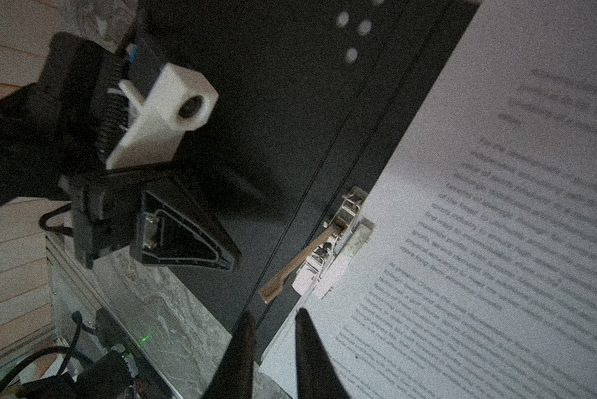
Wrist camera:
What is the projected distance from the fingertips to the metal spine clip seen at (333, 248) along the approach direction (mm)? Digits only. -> 71
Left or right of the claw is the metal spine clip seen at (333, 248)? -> right
